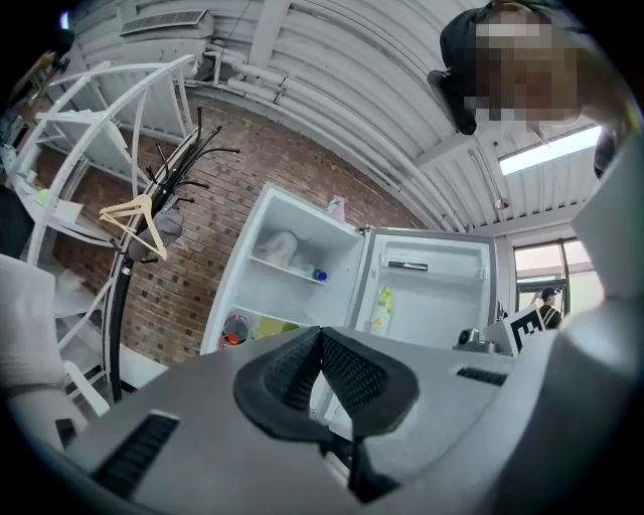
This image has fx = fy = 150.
Work out how far pixel <369, 194> is from the camera's viewpoint. I need it in inches. Return JSON.
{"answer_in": 62.1}
between the white fridge seen at <301, 267> and pixel <448, 342> which is further from camera
Return JSON.
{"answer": "white fridge seen at <301, 267>"}
How far into the scene is pixel <293, 158>, counting from the camera, in inches? Return JSON.
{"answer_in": 47.5}
Am I right that pixel <350, 364> is closer to the camera than pixel <235, 234>, or not? Return JSON.
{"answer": true}
How far away from the viewer does pixel <297, 265> sit, in inches? Return JSON.
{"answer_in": 29.7}
